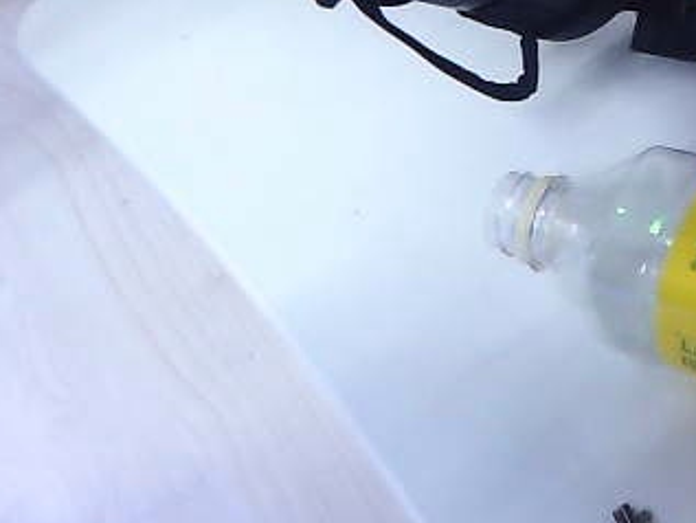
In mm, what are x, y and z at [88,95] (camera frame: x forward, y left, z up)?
(510, 132, 85)

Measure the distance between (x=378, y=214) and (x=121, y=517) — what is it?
0.533 ft

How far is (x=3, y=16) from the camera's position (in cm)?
67.7

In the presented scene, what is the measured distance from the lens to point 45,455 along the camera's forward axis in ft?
1.482

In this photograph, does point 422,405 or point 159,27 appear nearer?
point 422,405

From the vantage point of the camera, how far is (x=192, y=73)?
1.627 ft

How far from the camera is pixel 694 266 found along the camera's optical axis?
0.281m

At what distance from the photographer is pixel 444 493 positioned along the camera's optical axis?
1.059 feet

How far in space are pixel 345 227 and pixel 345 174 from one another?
0.029 metres

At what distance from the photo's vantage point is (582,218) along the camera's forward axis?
32.3 centimetres

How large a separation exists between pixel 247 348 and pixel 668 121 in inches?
8.13

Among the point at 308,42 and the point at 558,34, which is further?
the point at 308,42

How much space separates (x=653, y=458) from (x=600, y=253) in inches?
2.53

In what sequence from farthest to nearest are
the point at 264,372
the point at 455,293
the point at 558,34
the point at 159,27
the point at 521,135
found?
1. the point at 159,27
2. the point at 264,372
3. the point at 521,135
4. the point at 455,293
5. the point at 558,34

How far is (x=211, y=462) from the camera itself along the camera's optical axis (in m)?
0.424

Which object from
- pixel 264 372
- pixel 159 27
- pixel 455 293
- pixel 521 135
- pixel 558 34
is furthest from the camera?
pixel 159 27

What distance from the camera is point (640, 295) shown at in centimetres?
30.3

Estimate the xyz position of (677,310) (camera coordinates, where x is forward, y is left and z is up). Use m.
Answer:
(0.288, -0.095, -0.014)

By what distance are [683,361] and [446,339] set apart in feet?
0.277

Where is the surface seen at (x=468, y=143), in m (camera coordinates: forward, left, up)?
(0.411, -0.050, 0.049)

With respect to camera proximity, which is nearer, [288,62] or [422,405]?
[422,405]

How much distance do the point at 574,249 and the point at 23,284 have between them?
12.19 inches

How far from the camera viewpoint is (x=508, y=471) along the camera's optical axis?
320 mm
